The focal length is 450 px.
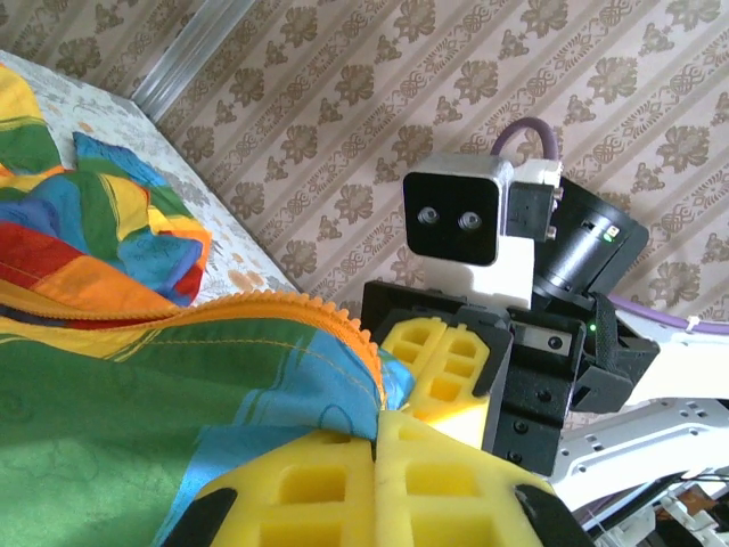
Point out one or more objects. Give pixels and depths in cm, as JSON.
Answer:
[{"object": "orange zipper teeth", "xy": [325, 310], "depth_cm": 10.0}]

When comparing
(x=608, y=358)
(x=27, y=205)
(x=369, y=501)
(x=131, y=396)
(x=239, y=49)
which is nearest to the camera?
(x=369, y=501)

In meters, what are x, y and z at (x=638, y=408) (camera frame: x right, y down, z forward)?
(0.257, 0.128, 0.418)

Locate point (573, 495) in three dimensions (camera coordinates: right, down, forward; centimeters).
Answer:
(17.8, 19.2, 38.1)

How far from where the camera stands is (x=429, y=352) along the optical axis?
16.3cm

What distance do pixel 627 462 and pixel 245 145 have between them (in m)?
0.709

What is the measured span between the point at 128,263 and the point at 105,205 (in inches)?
2.21

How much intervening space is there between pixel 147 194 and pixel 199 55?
0.424m

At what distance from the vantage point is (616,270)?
26.4cm

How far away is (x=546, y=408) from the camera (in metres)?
0.189

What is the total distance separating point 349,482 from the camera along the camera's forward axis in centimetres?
6.6

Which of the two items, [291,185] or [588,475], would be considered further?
[291,185]

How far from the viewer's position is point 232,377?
0.093 metres

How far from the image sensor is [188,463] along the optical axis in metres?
0.087

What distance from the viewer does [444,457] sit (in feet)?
0.236

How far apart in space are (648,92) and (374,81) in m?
0.405

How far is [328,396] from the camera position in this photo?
81mm
